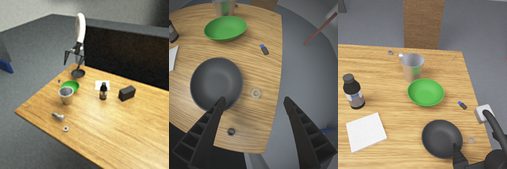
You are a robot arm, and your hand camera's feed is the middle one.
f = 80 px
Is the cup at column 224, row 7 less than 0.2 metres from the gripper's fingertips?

No.

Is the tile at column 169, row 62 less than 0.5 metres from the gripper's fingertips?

Yes.

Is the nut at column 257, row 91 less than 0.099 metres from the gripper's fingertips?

Yes.

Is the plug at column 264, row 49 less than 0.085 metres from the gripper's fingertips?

No.

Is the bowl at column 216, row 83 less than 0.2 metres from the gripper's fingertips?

Yes.

